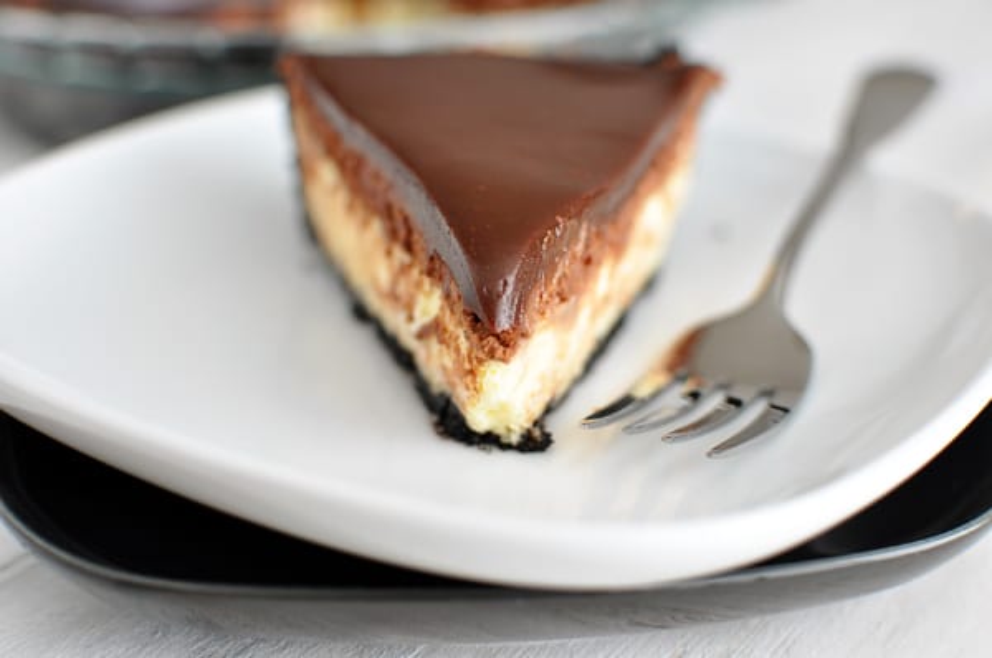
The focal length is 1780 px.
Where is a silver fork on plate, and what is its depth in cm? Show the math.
Location: (758, 336)
Edges: (678, 438), (916, 71)
Span in pixels = sqrt((916 - 678)**2 + (438 - 71)**2) = 437 px
Physical span ~ 8.6 cm
Depth = focal length * physical span / span in pixels = 1780 * 8.6 / 437 = 35.0 cm
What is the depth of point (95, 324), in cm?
36.5
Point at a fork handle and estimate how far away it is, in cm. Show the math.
Location: (857, 141)
Edges: (763, 293), (908, 68)
Span in pixels = sqrt((908 - 763)**2 + (293 - 68)**2) = 268 px
Physical span ~ 6.5 cm
Depth = focal length * physical span / span in pixels = 1780 * 6.5 / 268 = 43.2 cm
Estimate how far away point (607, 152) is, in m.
0.362
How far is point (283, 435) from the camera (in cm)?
33.9
